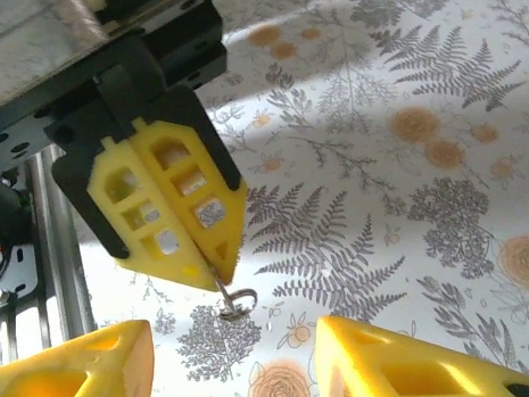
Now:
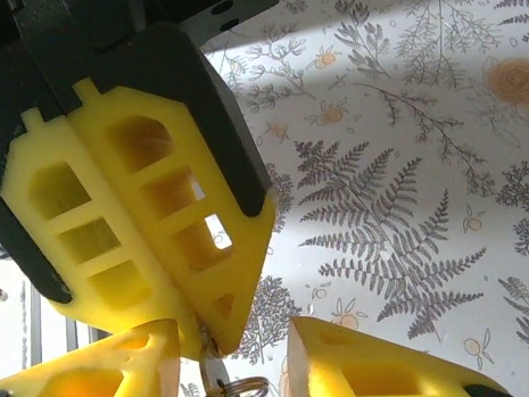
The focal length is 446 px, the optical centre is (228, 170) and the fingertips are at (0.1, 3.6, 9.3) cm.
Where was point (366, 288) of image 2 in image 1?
[314, 301]
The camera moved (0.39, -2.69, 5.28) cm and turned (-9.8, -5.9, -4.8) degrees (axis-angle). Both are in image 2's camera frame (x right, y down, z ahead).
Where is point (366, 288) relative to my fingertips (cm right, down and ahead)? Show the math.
In image 1: (314, 301)
Lens distortion: small
With the camera's turn undone = (314, 301) rotated by (9.8, 5.9, 4.8) degrees = (351, 232)
Shift in y = 232 − 288 = -56 px
Pixels from centre = 232 − 170 = 62 px
Depth = (focal length × move down − pixels from centre × move ahead) / shift = (446 × (-2.69) − 62 × 5.28) / (-56) = (-1199.74 − 327.36) / (-56) = -1527.1 / (-56) = 27.3 cm
Right of the camera = (x − centre x) × depth / focal length = (366 − 228) × 27.3 / 446 = 8.4 cm
Down from the camera = (y − centre y) × depth / focal length = (288 − 170) × 27.3 / 446 = 7.2 cm
From the fingertips = (right, down, depth) − fingertips = (8.4, 7.2, 27.3) − (0.1, 3.6, 9.3) = (8.3, 3.6, 18.0) cm
Between the fingers? no
